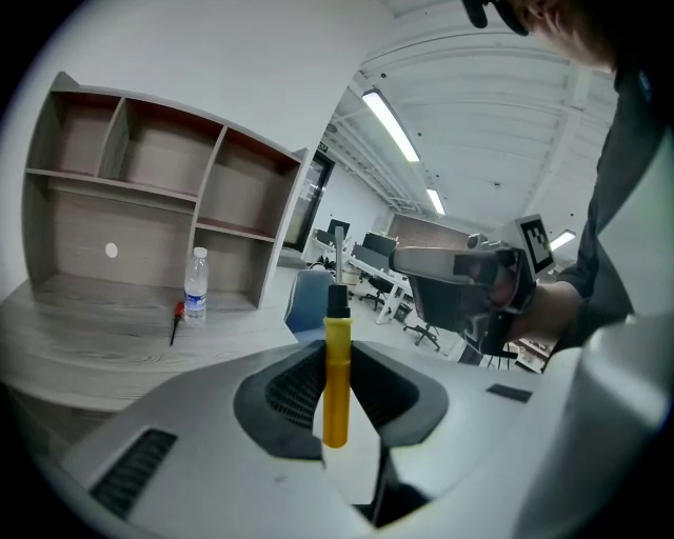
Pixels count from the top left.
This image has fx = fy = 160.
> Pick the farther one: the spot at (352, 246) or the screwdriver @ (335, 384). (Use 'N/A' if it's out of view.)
the spot at (352, 246)
